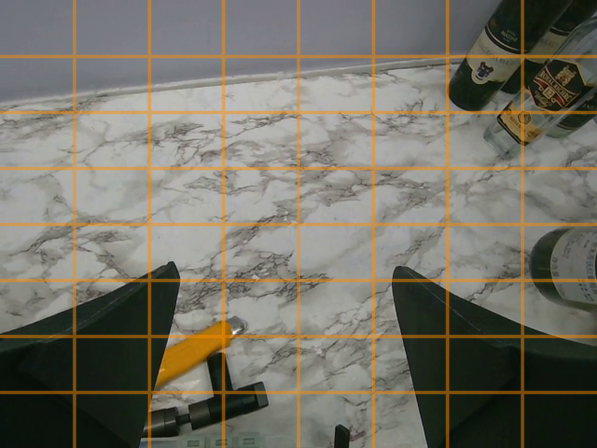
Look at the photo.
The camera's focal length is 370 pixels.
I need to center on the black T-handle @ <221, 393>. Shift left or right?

left

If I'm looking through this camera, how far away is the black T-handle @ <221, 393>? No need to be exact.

about 36 centimeters

